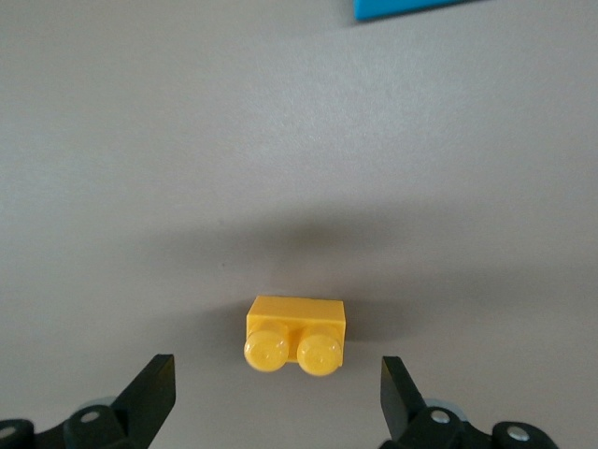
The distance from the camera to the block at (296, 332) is 234mm.
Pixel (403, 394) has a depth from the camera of 119mm.
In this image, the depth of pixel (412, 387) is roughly 123mm.
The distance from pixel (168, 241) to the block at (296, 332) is 112mm.
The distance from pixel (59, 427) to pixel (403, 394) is 107mm.
